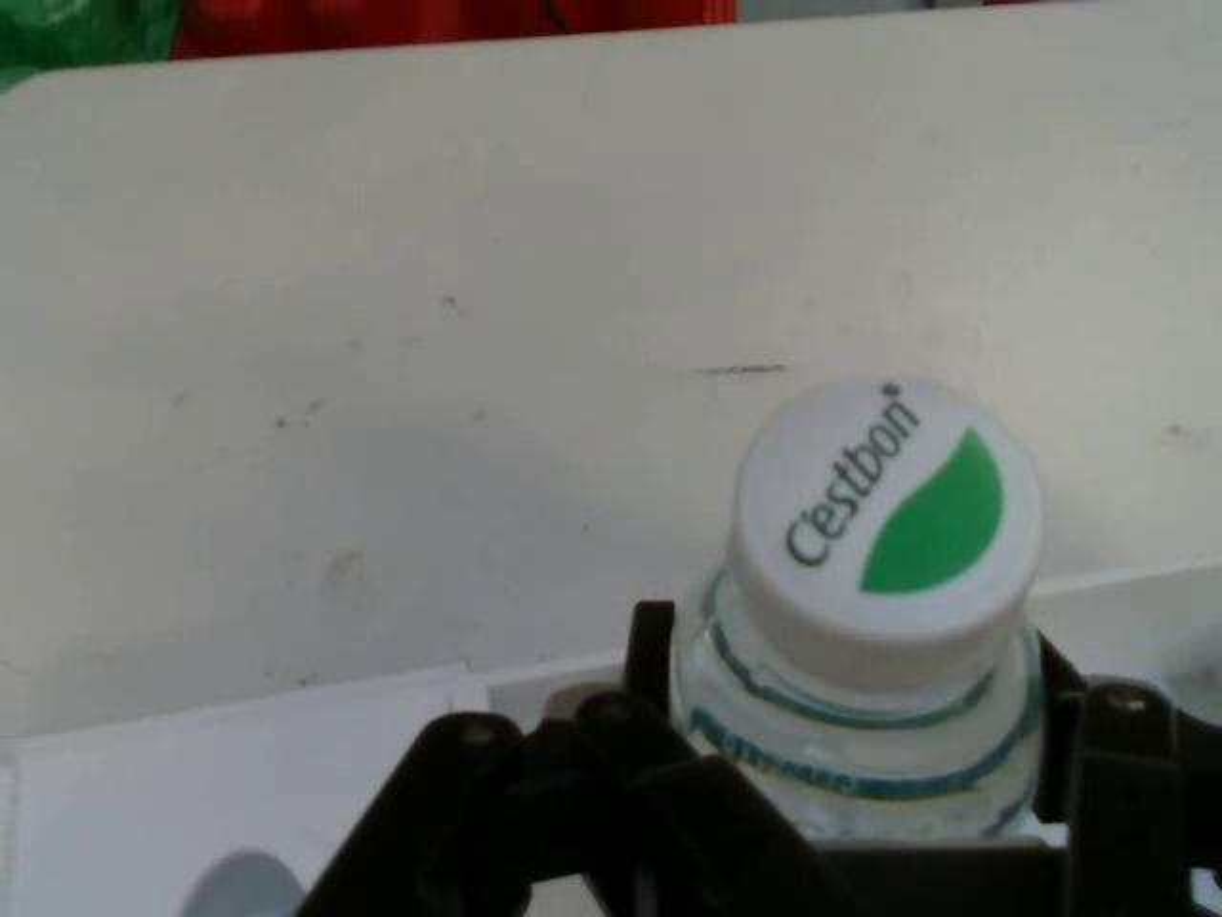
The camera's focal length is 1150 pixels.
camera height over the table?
The camera is at 317 mm.

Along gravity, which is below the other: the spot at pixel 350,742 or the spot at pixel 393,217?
The spot at pixel 393,217 is lower.

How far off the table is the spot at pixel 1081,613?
It's 66 mm up.

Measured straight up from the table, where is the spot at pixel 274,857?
It's 79 mm up.

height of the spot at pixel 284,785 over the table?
Its height is 80 mm.

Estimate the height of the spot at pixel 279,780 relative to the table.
Its height is 80 mm.

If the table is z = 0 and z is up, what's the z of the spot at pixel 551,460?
Its height is 0 mm.

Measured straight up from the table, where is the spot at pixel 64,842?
It's 80 mm up.

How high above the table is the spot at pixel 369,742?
Its height is 80 mm.

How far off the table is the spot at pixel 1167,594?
Its height is 69 mm.

